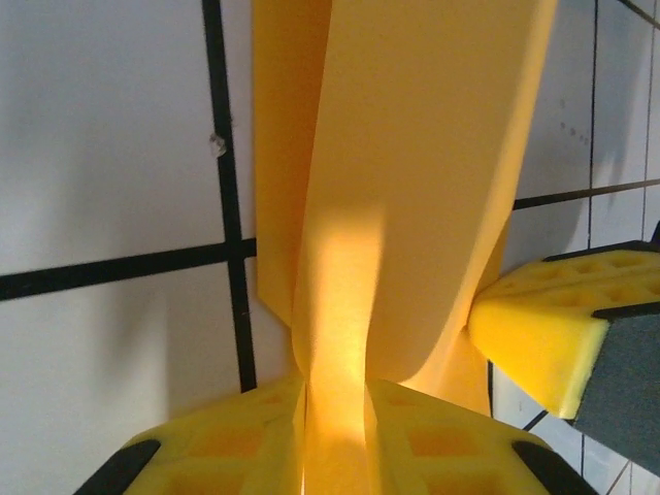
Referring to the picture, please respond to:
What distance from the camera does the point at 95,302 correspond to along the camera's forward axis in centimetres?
6.8

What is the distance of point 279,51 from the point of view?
8.6 cm

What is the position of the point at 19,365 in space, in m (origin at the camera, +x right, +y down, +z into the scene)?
(-0.048, 0.018, 0.062)

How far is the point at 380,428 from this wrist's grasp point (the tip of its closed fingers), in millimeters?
27

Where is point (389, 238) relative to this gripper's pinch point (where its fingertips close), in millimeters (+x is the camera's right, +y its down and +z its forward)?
(14, -37, 13)

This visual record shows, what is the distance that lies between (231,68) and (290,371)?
67 mm

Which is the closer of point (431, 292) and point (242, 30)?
point (242, 30)

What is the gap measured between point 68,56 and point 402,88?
0.07 meters

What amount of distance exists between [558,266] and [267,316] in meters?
0.11

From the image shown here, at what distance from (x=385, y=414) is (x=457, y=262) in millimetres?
67

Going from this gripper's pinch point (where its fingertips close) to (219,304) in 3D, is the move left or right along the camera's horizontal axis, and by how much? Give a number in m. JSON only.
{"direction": "left", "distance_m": 0.023}

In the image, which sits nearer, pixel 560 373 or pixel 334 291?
pixel 334 291

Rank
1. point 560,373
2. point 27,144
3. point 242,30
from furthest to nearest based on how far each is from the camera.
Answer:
point 560,373, point 242,30, point 27,144

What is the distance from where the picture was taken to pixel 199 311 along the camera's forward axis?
0.08 meters

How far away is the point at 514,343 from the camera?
0.13 m

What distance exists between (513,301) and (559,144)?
0.09 m

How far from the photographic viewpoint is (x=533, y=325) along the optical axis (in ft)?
0.40

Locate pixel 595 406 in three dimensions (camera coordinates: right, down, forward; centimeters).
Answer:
(7.6, 4.5, 11.5)

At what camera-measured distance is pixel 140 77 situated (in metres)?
0.07

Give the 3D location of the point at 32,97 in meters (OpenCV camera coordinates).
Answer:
(-0.044, -0.023, 0.061)

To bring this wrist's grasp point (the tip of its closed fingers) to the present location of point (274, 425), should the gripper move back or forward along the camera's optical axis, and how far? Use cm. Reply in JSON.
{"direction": "back", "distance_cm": 2.4}

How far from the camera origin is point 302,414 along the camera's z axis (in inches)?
3.14

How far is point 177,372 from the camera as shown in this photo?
0.256 ft

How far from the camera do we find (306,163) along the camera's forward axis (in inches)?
3.57

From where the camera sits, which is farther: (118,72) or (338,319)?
(338,319)

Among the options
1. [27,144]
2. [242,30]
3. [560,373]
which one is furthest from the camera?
[560,373]
